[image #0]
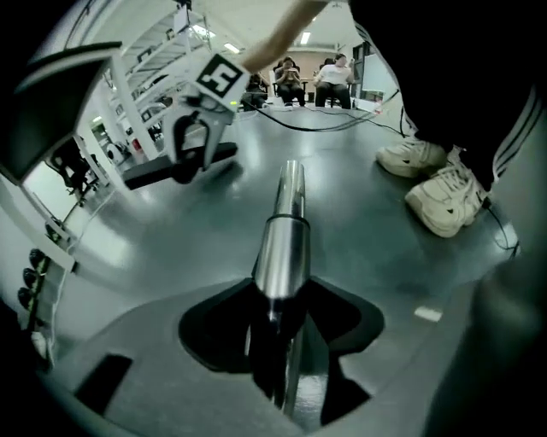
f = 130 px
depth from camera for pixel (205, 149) 19.6 cm.
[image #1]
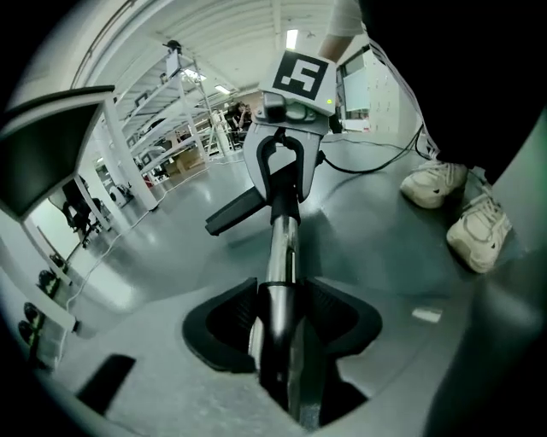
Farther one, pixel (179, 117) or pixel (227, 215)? Pixel (179, 117).
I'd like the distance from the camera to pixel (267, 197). 19.0 cm.
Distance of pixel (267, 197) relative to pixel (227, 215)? 7.3 cm.
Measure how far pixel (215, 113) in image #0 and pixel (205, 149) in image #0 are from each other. 6.3 cm.
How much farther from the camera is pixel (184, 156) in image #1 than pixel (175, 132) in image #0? 131.5 cm.
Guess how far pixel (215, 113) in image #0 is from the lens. 16.4 cm.
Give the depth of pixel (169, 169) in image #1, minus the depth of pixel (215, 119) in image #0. 143.5 cm.
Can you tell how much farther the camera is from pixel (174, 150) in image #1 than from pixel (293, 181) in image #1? 108.8 cm.
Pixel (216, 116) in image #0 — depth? 16.8 cm.
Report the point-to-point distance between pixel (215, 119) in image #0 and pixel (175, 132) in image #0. 7.4 cm.
